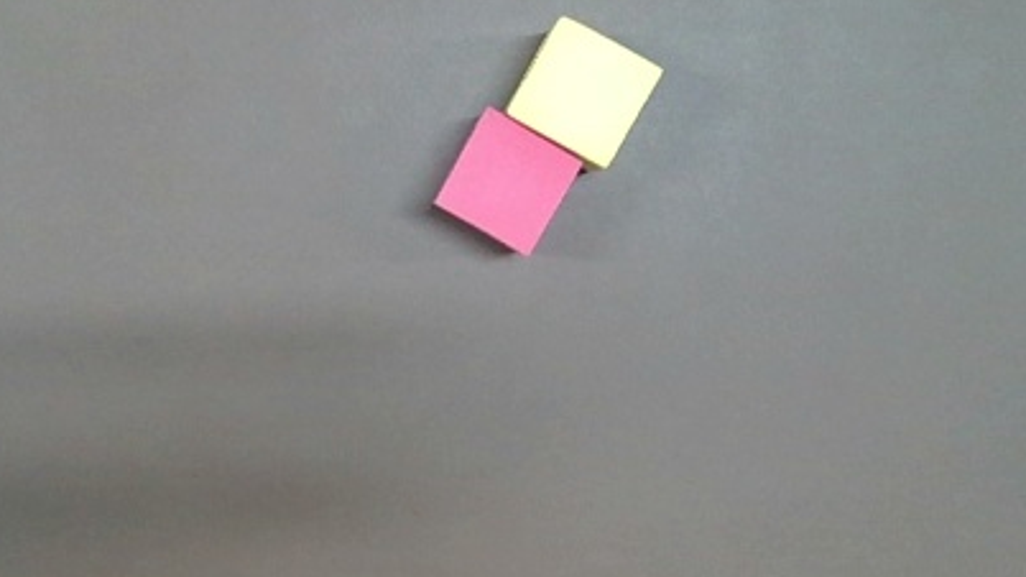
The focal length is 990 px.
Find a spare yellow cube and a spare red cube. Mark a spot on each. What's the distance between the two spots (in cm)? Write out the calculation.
Spare yellow cube: pixel (585, 93), depth ≈ 52.2 cm
Spare red cube: pixel (509, 182), depth ≈ 53.6 cm
Offset across the image ≈ 5.9 cm
Depth offset = 53.6 - 52.2 = 1.4 cm
Total distance = sqrt(offset across the image^2 + depth offset^2) = sqrt(5.9^2 + 1.4^2) = 6.1 cm
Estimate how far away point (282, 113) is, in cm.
59.0
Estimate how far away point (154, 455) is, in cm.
63.5
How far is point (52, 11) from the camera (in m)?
0.585
